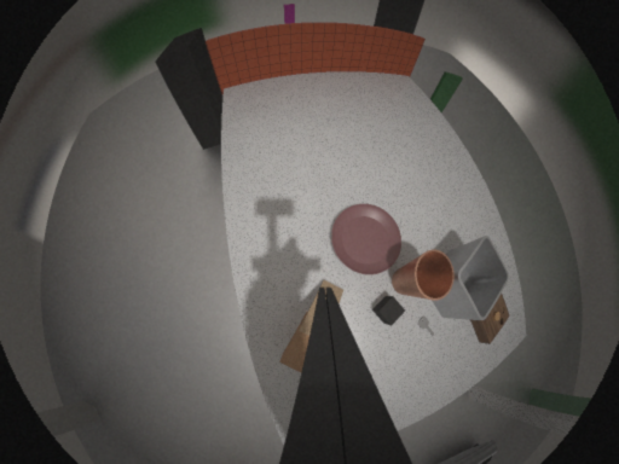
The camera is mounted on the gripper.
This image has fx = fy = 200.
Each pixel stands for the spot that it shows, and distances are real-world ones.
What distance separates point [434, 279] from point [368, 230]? 16.1 cm
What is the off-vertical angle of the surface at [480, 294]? 0°
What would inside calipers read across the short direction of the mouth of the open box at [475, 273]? 10.0 cm
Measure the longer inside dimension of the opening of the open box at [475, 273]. 11.5 cm
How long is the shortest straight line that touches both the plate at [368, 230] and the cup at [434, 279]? 1.5 cm
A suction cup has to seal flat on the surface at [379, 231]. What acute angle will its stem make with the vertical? 1°
